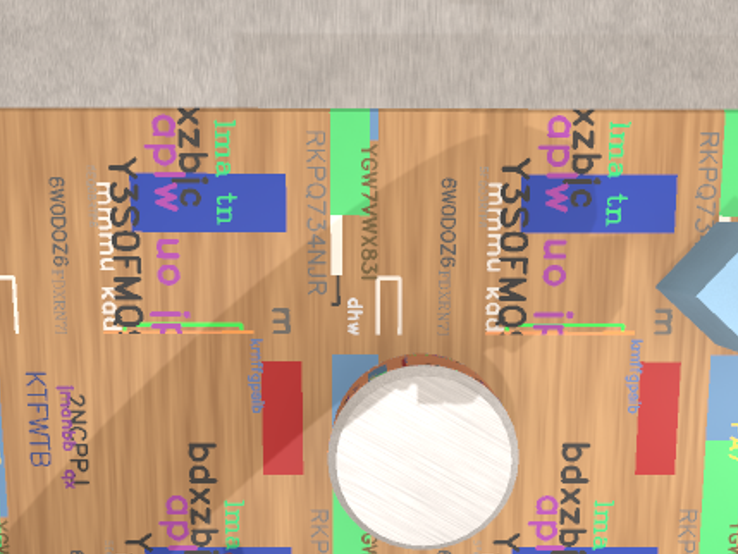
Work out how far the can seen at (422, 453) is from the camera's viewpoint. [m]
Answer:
0.285 m
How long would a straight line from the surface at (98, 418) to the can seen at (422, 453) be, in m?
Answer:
0.160 m
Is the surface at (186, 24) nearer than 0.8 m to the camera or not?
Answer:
No
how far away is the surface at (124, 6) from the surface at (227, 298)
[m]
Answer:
1.096 m
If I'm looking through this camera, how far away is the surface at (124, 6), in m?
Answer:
1.221 m
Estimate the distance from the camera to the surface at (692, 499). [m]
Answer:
0.320 m
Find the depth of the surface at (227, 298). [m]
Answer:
0.317 m
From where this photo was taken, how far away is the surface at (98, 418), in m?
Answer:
0.323 m
